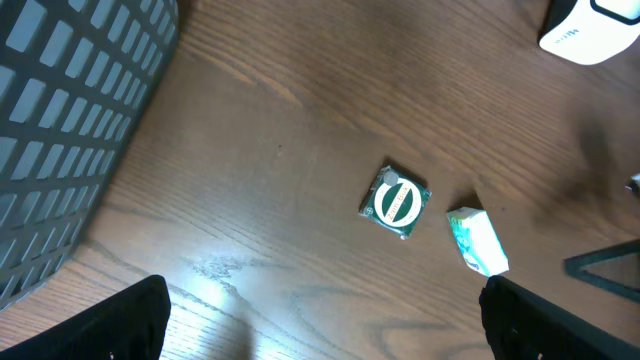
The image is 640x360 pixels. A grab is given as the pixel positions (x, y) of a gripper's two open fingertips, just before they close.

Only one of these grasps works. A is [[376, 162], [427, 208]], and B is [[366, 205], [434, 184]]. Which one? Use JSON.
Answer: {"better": "A", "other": "finger_hits_object"}

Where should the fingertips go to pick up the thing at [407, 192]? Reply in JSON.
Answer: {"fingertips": [[361, 184], [421, 219]]}

